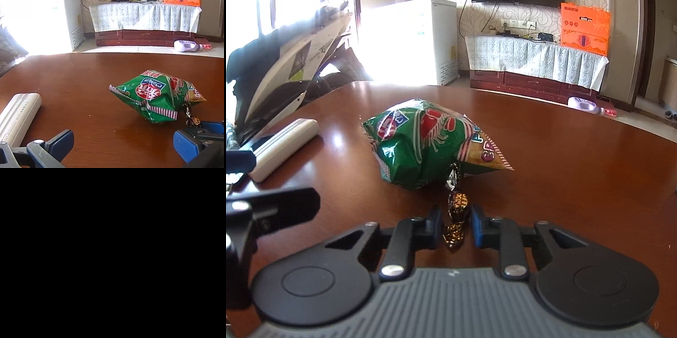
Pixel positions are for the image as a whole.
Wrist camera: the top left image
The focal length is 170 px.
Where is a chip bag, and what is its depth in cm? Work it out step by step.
Location: (156, 97)
Edge pixels: (141, 114), (170, 75)
Span in pixels = sqrt((170 - 141)^2 + (114 - 75)^2) = 49 px
Actual span: about 7.1 cm
Distance from the camera = focal length * actual span / span in pixels = 170 * 7.1 / 49 = 24.6 cm
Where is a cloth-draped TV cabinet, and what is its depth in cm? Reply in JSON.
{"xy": [144, 18], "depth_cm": 169.6}
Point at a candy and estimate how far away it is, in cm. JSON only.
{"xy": [191, 119], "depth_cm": 24.2}
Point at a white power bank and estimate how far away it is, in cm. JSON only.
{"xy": [13, 118], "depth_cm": 24.0}
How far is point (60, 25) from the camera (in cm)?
160.1
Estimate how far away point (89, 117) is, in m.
0.289
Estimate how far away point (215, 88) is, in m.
0.345
